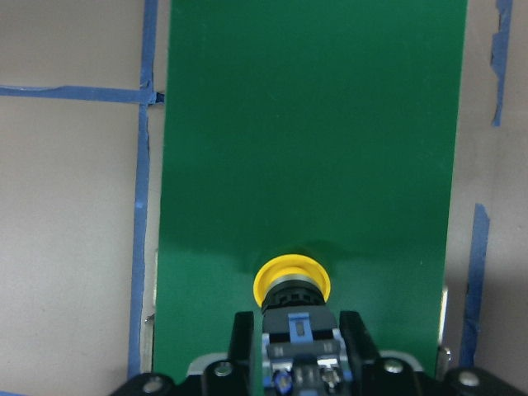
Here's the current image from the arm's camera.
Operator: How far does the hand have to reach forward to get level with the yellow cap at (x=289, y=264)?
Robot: 3.3 cm.
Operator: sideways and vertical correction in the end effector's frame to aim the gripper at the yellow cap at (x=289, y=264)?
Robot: 0.1 cm left, then 2.1 cm up.
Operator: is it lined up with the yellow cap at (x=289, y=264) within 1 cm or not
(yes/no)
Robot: No.
